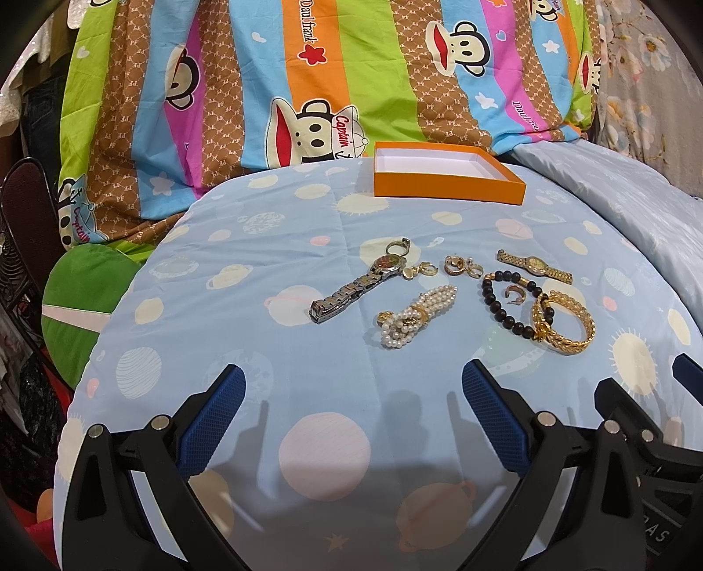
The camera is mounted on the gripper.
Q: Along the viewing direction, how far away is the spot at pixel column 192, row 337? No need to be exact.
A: It's 7 inches away.
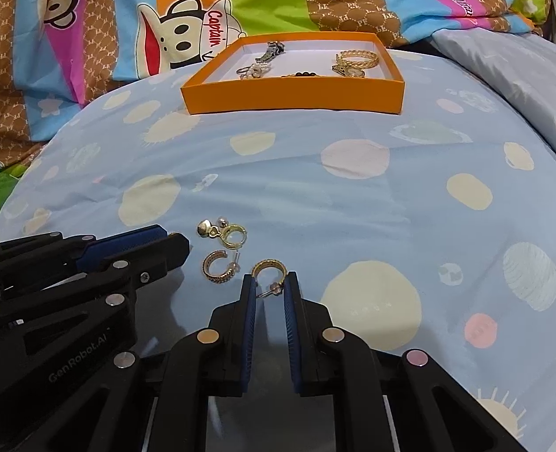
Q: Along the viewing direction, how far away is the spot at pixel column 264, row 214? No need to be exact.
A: It's 6 inches away.
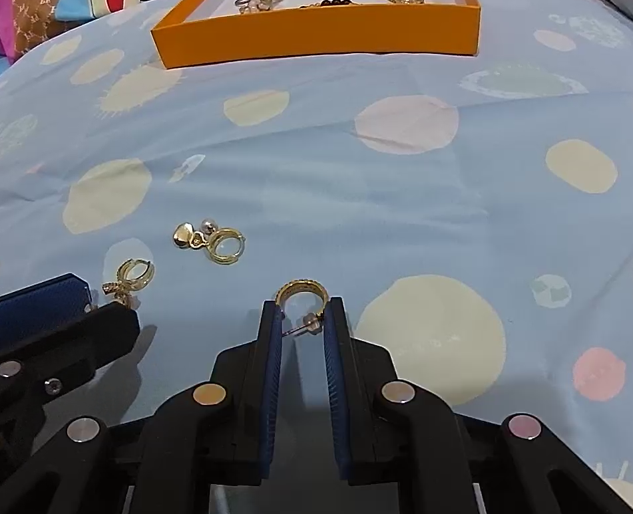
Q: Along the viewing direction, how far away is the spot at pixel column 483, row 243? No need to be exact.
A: It's 5 inches away.
